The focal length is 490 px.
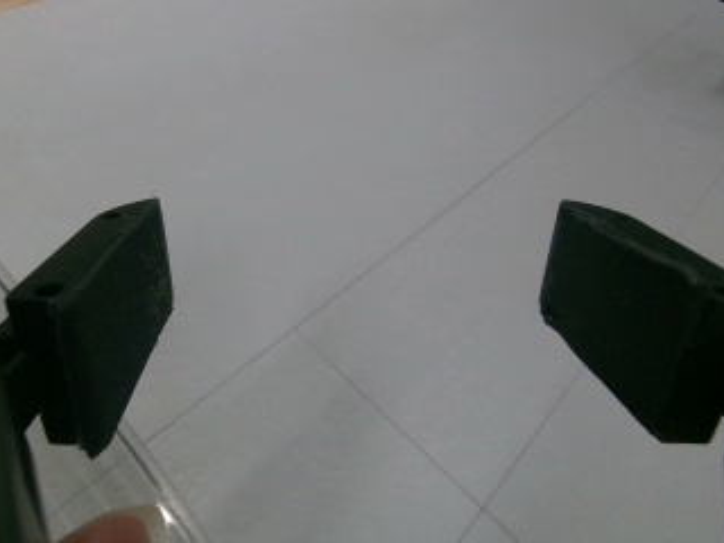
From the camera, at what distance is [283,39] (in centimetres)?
32.8

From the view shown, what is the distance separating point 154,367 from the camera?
17.1cm

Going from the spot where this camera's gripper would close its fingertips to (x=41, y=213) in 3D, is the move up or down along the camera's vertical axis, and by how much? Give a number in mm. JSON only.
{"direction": "up", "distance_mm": 21}

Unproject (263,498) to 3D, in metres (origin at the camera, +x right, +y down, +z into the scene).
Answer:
(-0.031, 0.072, 0.152)

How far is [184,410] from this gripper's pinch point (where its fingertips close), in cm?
9.6

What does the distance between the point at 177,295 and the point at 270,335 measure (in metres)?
0.04

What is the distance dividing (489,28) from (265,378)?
33.7 cm

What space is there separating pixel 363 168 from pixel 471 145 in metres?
0.07

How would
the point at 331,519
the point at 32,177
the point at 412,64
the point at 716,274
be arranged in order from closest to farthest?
the point at 716,274, the point at 331,519, the point at 32,177, the point at 412,64

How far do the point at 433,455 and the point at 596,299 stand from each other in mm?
101

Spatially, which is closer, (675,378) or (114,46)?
(675,378)

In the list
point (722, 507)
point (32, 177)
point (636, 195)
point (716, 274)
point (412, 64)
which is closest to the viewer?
point (716, 274)

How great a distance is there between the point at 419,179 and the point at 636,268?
18.5cm

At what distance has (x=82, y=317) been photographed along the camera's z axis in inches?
2.67

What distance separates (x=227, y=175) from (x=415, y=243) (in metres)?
0.10

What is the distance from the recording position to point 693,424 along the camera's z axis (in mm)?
79

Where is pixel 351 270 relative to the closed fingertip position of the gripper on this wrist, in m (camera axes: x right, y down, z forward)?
(-0.001, 0.004, 0.107)

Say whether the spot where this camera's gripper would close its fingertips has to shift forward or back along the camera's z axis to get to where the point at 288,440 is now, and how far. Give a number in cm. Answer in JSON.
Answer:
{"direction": "forward", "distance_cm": 5.7}

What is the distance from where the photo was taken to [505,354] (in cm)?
20.4

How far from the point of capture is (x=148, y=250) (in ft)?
0.29

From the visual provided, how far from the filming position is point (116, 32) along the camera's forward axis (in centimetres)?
30.3

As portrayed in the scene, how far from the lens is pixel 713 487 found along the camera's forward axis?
0.609ft

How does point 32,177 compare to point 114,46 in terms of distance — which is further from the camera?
point 114,46

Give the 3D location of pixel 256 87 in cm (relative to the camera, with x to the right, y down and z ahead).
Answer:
(-6.3, -11.0, 28.8)

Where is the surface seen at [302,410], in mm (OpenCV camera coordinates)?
(-21, 49, 172)

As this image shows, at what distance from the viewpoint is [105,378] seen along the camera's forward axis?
0.07 metres

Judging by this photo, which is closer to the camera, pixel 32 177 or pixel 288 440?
pixel 288 440
